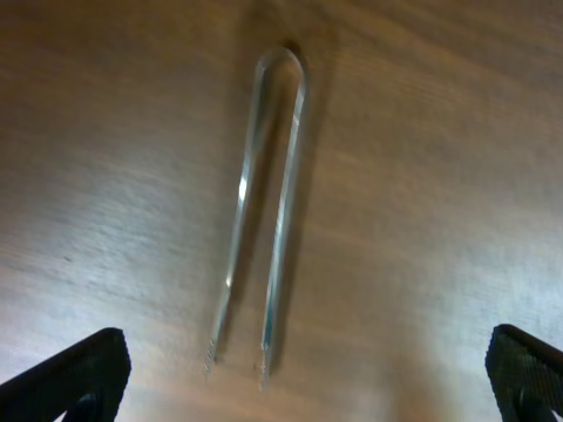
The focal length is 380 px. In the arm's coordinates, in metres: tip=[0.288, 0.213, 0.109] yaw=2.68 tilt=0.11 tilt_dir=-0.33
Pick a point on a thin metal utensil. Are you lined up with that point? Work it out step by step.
Thin metal utensil: at (279, 54)
Going straight down, the gripper lands at: (335, 174)
Offset right in the picture ≈ -0.029 m
Offset up in the picture ≈ 0.057 m
Picture right, in the arm's axes = (cos(yaw), sin(yaw)) = (cos(2.68), sin(2.68)) = (-0.895, 0.445)
Picture up, in the arm's axes = (-sin(yaw), cos(yaw)) = (-0.445, -0.895)
Move = offset right × picture right + offset up × picture up = -0.029 × (-0.895, 0.445) + 0.057 × (-0.445, -0.895) = (0.001, -0.064) m
Target = tip + move = (0.288, 0.213) + (0.001, -0.064) = (0.289, 0.149) m
Length of the move = √(0.001² + (-0.064)²) = 0.064 m
Lined up (within 0.02 m)? 0.064 ≥ 0.02, so no
